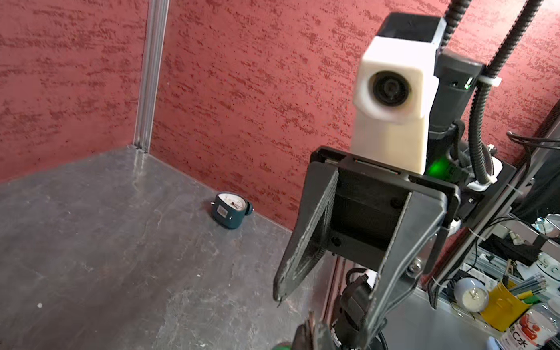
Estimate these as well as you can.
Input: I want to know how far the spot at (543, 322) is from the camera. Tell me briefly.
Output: 22.6 inches from the camera.
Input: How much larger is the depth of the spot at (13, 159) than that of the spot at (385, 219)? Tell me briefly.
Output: 18.6 inches behind.
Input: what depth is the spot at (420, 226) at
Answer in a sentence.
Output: It's 5.5 inches away.
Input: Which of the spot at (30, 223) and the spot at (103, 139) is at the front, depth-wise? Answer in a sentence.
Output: The spot at (30, 223) is nearer.
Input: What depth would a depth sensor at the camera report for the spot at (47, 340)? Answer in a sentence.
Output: The camera is 16.4 inches from the spot at (47, 340).
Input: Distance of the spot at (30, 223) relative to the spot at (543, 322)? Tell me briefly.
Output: Around 44.6 inches, point to point.
